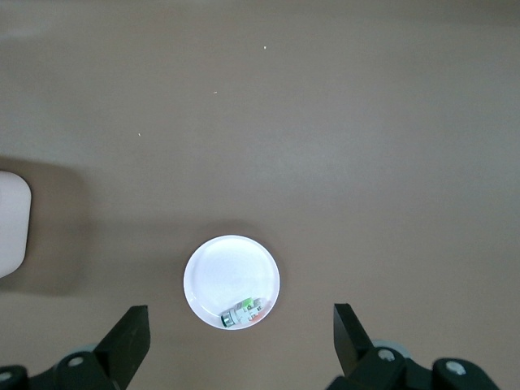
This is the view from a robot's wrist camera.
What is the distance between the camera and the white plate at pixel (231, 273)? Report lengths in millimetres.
617 millimetres.

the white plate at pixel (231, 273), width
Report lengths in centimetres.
18.6 centimetres.

